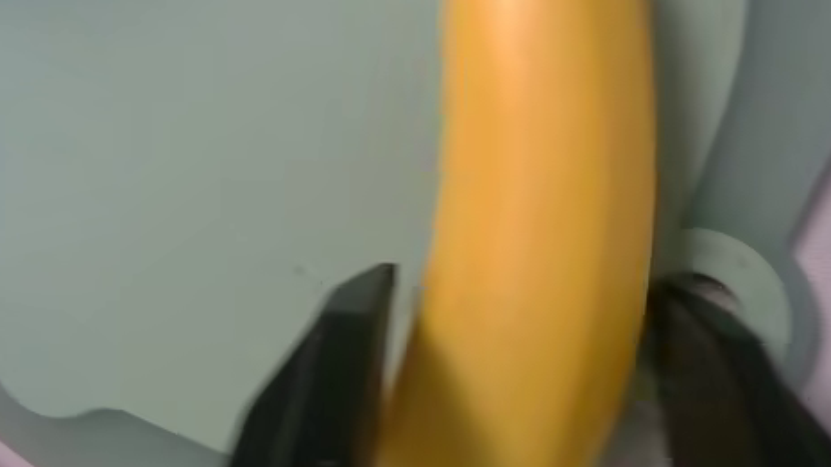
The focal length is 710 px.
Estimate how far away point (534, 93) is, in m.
0.09
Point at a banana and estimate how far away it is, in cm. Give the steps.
Pixel: (518, 364)
Opposite edges: (432, 246), (644, 289)
Size in the image = sqrt((644 - 432)^2 + (289 - 246)^2) = 216 px
True size: about 3.2 cm
Distance from the camera = focal length * true size / size in the image = 710 * 3.2 / 216 = 10.5 cm
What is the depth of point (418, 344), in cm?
10.8
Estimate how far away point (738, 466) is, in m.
0.09
